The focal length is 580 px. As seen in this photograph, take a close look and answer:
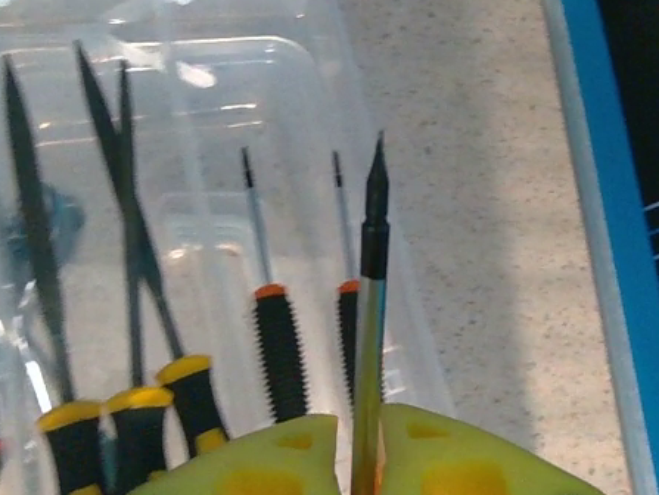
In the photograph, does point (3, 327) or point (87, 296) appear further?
point (87, 296)

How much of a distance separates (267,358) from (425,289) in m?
0.170

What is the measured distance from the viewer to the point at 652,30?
0.408 m

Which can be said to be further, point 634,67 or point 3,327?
point 634,67

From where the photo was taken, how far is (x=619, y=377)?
0.380 m

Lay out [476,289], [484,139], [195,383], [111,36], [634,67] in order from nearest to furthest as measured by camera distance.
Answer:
[195,383], [111,36], [476,289], [484,139], [634,67]

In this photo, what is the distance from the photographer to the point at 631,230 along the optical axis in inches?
16.23

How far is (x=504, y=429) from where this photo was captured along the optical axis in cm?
33.1

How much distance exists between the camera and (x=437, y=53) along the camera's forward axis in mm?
385

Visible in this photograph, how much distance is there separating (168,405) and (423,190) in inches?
8.97

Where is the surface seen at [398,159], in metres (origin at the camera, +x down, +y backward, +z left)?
(-0.055, -0.355, -0.043)

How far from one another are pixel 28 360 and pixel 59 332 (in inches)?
0.85

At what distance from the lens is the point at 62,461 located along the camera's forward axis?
0.159 meters

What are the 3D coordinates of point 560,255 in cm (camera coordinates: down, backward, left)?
(0.5, -37.3, -15.2)

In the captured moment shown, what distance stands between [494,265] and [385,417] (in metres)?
0.287

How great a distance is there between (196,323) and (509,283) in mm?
189

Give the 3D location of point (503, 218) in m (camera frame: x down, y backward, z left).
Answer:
(-0.019, -0.367, -0.112)

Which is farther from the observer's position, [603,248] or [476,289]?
[603,248]

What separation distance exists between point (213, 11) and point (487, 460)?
0.192 meters

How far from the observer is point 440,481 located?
0.071 m

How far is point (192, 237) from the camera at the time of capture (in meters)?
0.304

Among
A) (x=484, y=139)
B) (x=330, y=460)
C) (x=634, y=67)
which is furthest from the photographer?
(x=634, y=67)

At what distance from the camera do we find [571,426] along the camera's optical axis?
34.4 centimetres
